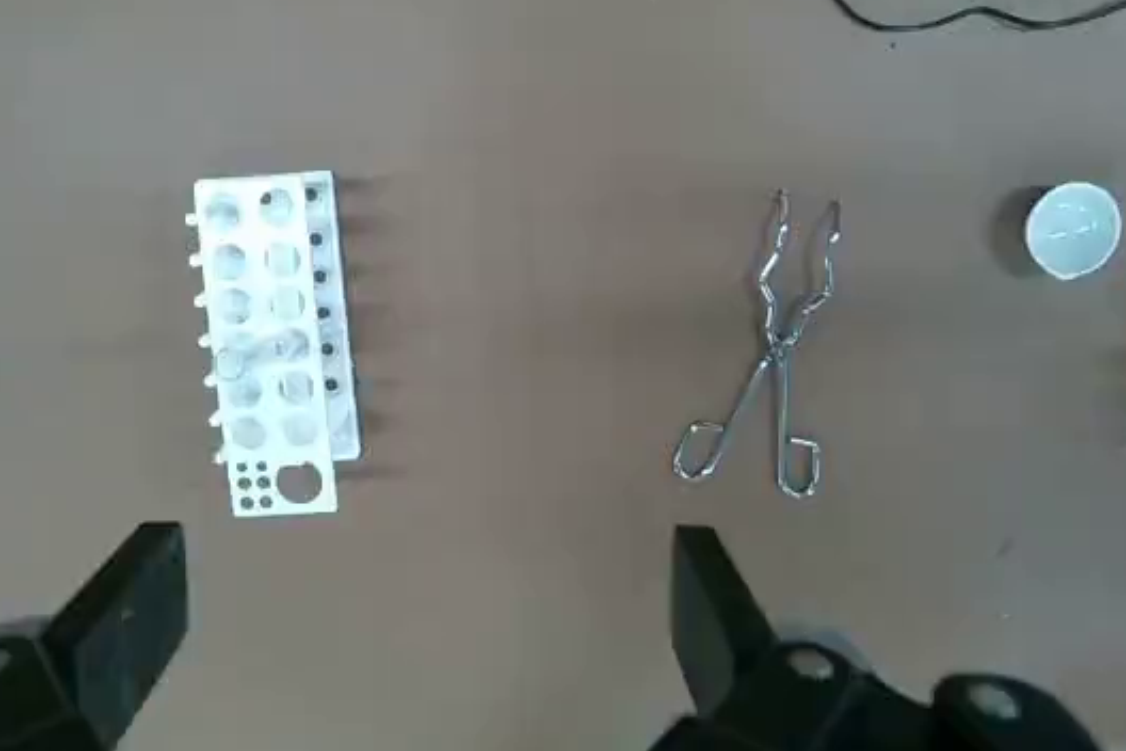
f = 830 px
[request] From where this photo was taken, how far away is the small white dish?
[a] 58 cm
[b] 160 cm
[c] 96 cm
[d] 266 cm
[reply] a
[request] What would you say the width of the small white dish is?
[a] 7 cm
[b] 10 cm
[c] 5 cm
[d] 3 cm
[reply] a
